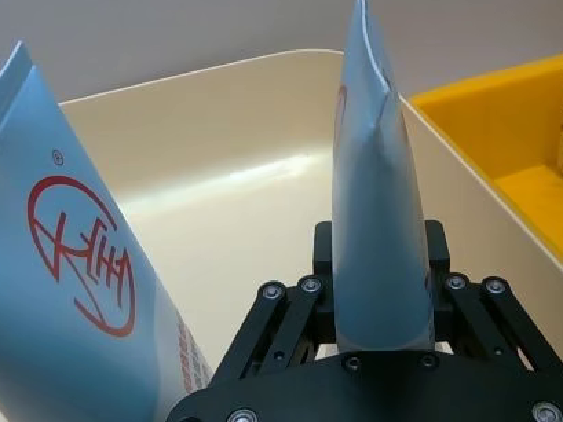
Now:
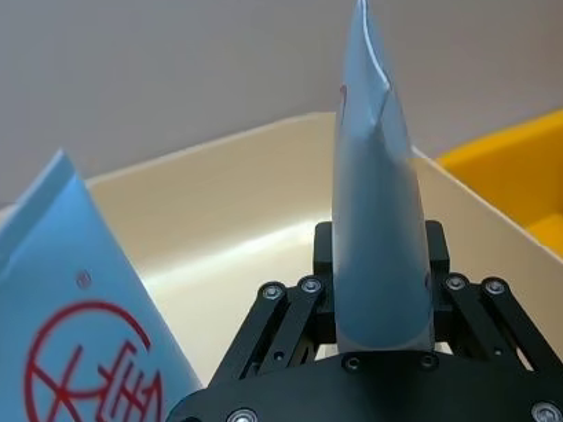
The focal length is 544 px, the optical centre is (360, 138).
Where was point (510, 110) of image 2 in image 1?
[513, 61]
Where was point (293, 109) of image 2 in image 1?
[284, 43]
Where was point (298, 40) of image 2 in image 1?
out of view
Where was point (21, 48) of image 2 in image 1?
out of view
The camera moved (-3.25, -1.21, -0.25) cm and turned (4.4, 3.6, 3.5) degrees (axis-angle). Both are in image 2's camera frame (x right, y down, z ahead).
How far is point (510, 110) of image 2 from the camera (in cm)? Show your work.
Match in image 1: (513, 61)
Lens distortion: small
With the camera's turn undone = (513, 61) rotated by (-4.4, -3.6, -3.5) degrees = (472, 96)
Disparity in x = 472 - 510 = -38 px
Pixels from centre = 472 - 360 = 112 px
Depth = (focal length * move right - pixels from centre * move ahead) / disparity = (544 * (-3.25) - 112 * (-0.25)) / (-38) = (-1768 - (-28)) / (-38) = -1740 / (-38) = 45.8 cm
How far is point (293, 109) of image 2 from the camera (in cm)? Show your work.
Match in image 1: (284, 43)
Lens distortion: small
With the camera's turn undone = (284, 43) rotated by (-4.4, -3.6, -3.5) degrees = (245, 91)
Disparity in x = 245 - 293 = -48 px
Pixels from centre = 245 - 360 = -115 px
Depth = (focal length * move right - pixels from centre * move ahead) / disparity = (544 * (-3.25) - (-115) * (-0.25)) / (-48) = (-1768 - 28.75) / (-48) = -1796.75 / (-48) = 37.4 cm
